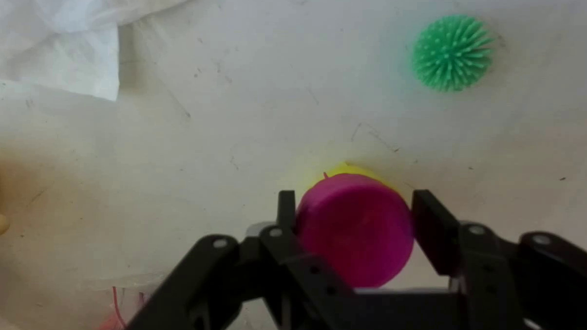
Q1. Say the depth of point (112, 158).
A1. 8.1 inches

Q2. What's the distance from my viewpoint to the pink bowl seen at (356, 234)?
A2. 7.2 inches

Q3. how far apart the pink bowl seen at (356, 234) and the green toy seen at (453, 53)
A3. 4.1 inches

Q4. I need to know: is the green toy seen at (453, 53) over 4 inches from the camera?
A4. yes

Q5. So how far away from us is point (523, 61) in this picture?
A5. 8.3 inches

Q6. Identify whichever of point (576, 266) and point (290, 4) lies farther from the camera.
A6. point (290, 4)

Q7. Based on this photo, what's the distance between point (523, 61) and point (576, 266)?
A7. 6.0 inches

